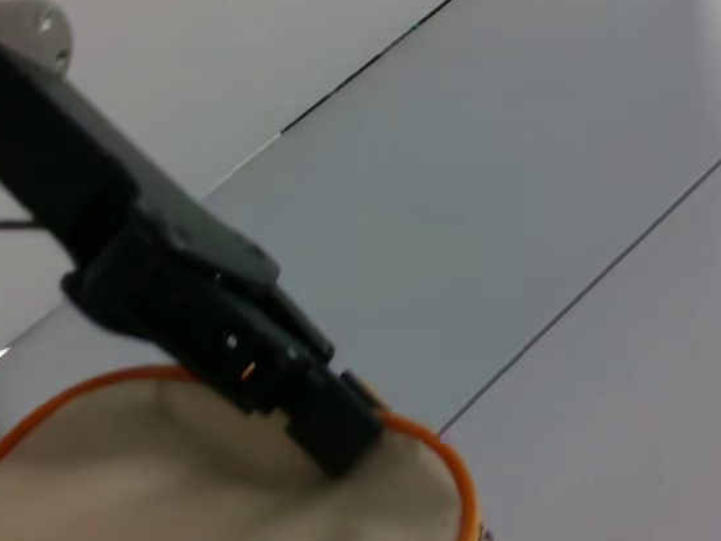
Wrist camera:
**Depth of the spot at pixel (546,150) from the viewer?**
70.5 centimeters

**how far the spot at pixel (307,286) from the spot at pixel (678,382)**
31.2 centimeters

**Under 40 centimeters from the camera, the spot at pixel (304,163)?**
no

